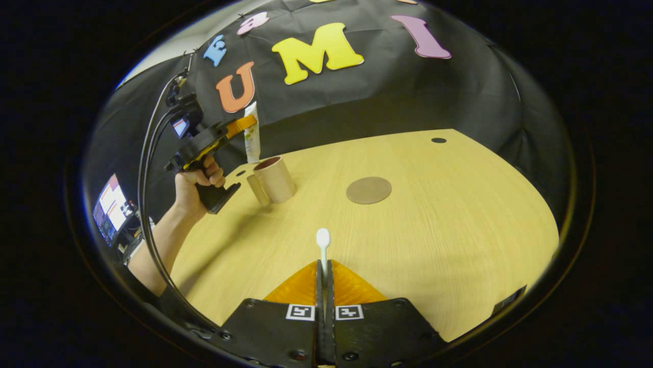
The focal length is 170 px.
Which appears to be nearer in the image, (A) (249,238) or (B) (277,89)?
(A) (249,238)

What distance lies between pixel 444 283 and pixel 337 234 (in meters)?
0.186

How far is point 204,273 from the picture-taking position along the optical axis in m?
0.227

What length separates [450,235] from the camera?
0.183 m

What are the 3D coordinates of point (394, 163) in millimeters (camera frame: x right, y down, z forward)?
(177, -78, 411)

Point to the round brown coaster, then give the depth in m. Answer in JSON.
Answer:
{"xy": [369, 189], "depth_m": 0.339}

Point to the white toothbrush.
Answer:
(322, 242)

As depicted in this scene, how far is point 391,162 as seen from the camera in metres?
0.417

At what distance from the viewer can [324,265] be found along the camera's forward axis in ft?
0.414

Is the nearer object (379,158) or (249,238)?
(249,238)

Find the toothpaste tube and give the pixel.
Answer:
(251,137)

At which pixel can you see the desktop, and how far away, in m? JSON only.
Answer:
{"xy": [434, 229], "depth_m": 0.204}

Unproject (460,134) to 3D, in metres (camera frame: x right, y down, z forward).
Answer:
(0.537, -0.252, 0.470)

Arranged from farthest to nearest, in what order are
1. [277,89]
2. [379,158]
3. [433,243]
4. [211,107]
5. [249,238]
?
[211,107]
[277,89]
[379,158]
[249,238]
[433,243]

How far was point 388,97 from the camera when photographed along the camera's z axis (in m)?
0.516

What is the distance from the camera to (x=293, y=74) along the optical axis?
21.56 inches

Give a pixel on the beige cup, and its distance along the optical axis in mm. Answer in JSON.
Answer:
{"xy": [275, 179], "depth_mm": 352}

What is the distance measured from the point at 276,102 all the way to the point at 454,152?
2.487ft

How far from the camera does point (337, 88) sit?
0.549m

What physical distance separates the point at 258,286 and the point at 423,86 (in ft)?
2.668

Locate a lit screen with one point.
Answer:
(110,204)

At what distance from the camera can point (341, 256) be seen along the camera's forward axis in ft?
0.711

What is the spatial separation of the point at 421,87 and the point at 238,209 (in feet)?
2.625
